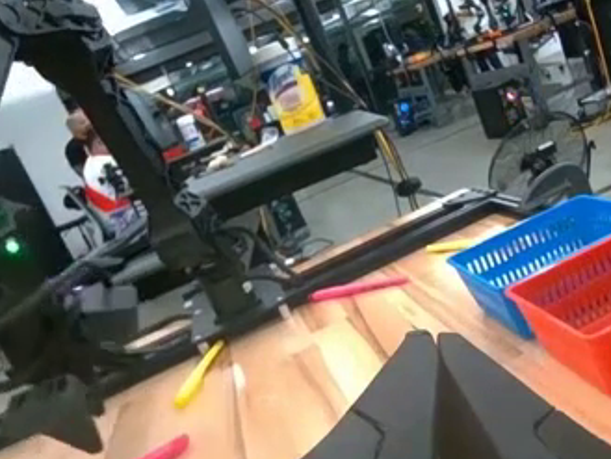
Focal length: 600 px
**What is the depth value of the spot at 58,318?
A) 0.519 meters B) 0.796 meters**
A)

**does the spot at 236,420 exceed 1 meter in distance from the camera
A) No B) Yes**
A)

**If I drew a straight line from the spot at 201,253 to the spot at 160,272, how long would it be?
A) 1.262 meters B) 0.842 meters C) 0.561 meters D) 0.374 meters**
D)

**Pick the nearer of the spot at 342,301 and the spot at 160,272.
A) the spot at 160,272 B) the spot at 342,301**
B)

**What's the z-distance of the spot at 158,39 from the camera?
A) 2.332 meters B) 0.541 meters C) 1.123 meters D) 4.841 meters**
D)

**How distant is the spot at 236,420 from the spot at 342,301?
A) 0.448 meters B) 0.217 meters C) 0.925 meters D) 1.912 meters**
B)

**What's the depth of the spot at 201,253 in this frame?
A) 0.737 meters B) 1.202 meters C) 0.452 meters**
A)

